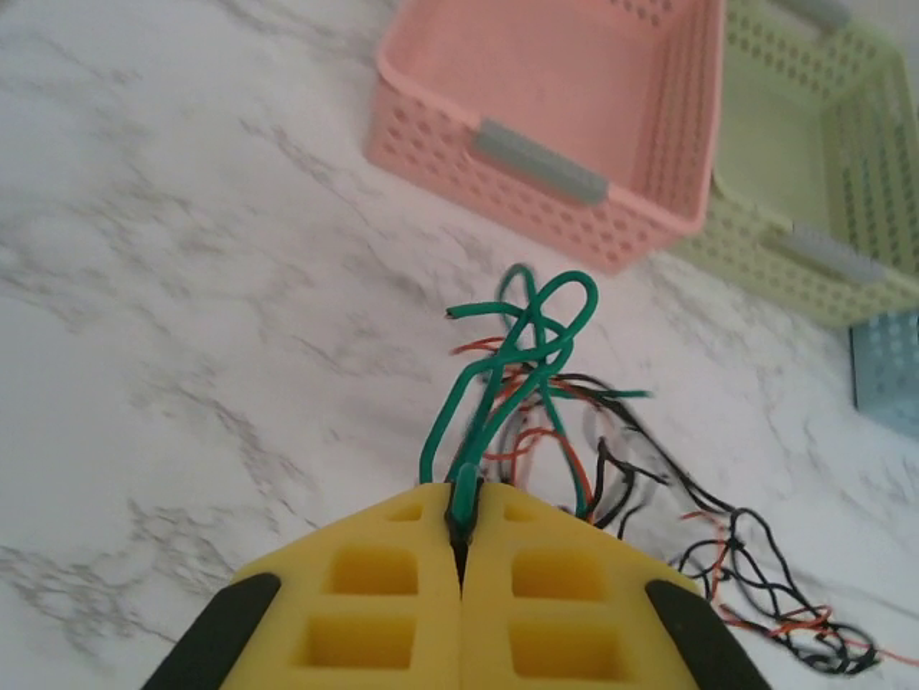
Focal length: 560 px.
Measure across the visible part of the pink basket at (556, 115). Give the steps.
Real size ~ 22.2 cm
Opposite edges: (369, 135), (715, 135)
Apparent size = 715 - 369 = 346 px
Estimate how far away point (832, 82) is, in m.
0.542
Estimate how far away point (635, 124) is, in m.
0.463
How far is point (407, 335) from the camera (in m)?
0.330
